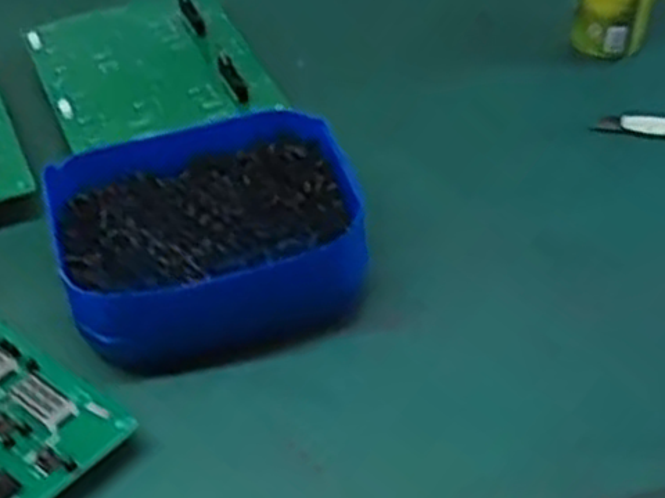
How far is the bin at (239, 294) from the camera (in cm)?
61.2
